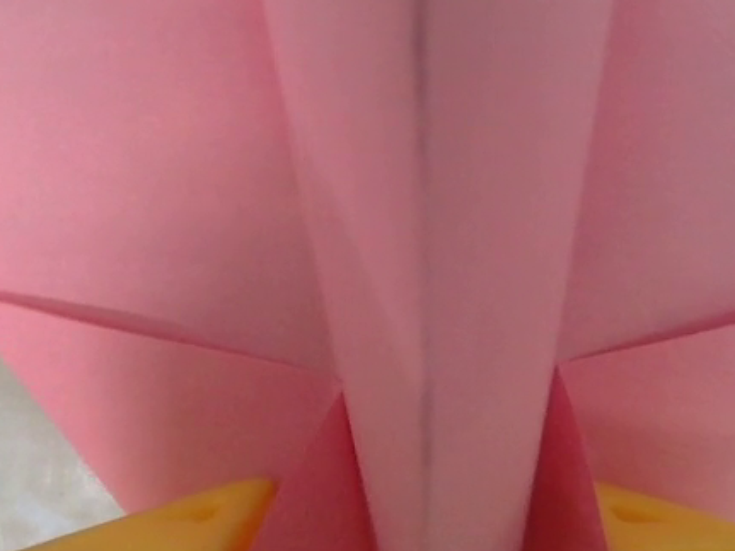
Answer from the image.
> Who is nearer to the camera, the point at <48, 514> or the paper plane at <430, 181>?
The paper plane at <430, 181>
> From where this photo was taken, how far away is the point at <57, 449>? Measure in mm.
96 millimeters
> please estimate depth for the point at <7, 425>
Measure in mm.
96 millimeters
> Range to the point at <137, 522>? Measure in mm.
79 millimeters
> how far away is the point at <650, 58> from the camera in this shot
Measure in mm.
78 millimeters
> Estimate how far from the lens the point at <585, 256> is. Measure in mm.
83 millimeters
> Tell me how far it is between the point at <137, 522> and the paper plane at <430, 181>. Measure in mm.
51 millimeters
> Estimate the distance from the camera to the point at <447, 212>. Measure in mm.
69 millimeters
